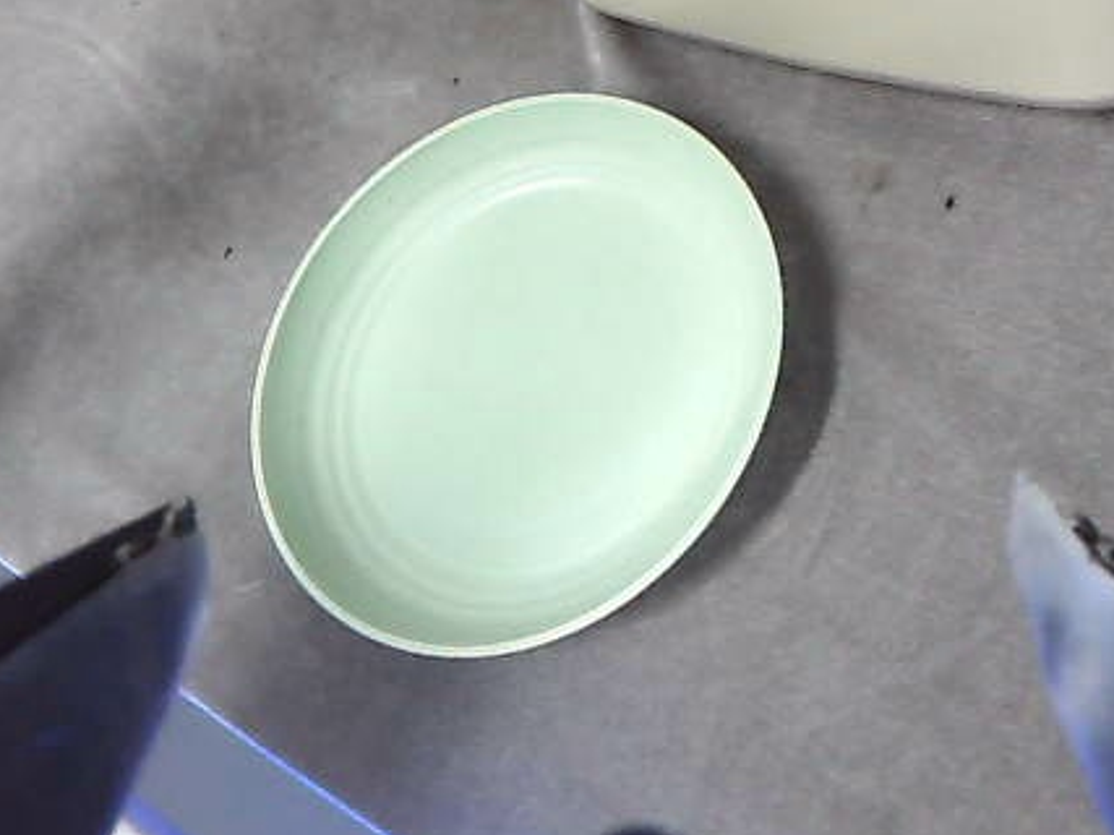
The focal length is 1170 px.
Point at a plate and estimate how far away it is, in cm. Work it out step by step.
Position in the image: (523, 366)
Edge pixels: (304, 589), (730, 162)
Size in pixels = √((730 − 304)² + (589 − 162)²) = 603 px
True size ≈ 19.6 cm
Distance from the camera = focal length × true size / size in pixels = 1170 × 19.6 / 603 = 38.0 cm
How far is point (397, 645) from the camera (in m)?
0.362
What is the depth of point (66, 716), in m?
0.100
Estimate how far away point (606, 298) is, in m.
0.408
